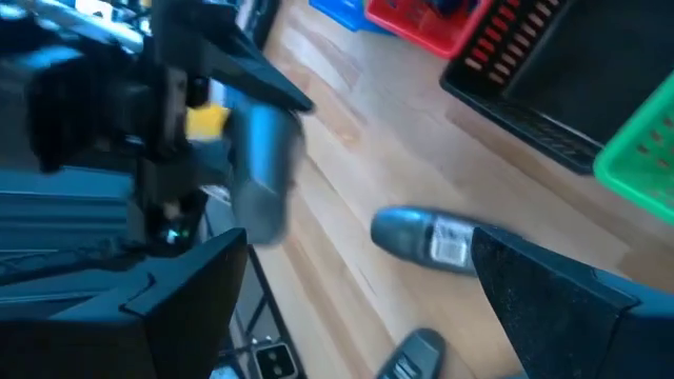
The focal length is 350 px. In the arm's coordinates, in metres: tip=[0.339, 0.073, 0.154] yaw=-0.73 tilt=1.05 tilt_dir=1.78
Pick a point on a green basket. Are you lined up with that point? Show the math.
Green basket: pixel (635, 159)
Where the gripper would land, going straight down: (579, 249)
Gap right in the image: about 0.040 m
Gap up in the image: about 0.040 m
Image right, in the arm's axes = (cos(yaw), sin(yaw)) = (cos(-0.73), sin(-0.73)) = (0.745, -0.667)
Image up, in the arm's axes = (-sin(yaw), cos(yaw)) = (0.667, 0.745)
Move = gap right * image right + gap up * image up = 0.040 * (0.745, -0.667) + 0.040 * (0.667, 0.745) = (0.056, 0.003) m
New position = tip + move = (0.339, 0.073) + (0.056, 0.003) = (0.395, 0.076) m
Length of the move = sqrt(0.056^2 + 0.003^2) = 0.056 m
Lined up (within 0.02 m)? 0.056 >= 0.02, so no
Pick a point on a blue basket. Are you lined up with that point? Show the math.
Blue basket: pixel (352, 21)
Where the gripper would land, going straight down: (579, 249)
Gap right in the image: about -0.145 m
Gap up in the image: about 0.213 m
Image right, in the arm's axes = (cos(yaw), sin(yaw)) = (cos(-0.73), sin(-0.73)) = (0.745, -0.667)
Image up, in the arm's axes = (-sin(yaw), cos(yaw)) = (0.667, 0.745)
Move = gap right * image right + gap up * image up = -0.145 * (0.745, -0.667) + 0.213 * (0.667, 0.745) = (0.034, 0.255) m
New position = tip + move = (0.339, 0.073) + (0.034, 0.255) = (0.373, 0.328) m
Length of the move = sqrt(0.034^2 + 0.255^2) = 0.257 m
Lined up (within 0.02 m)? 0.257 >= 0.02, so no
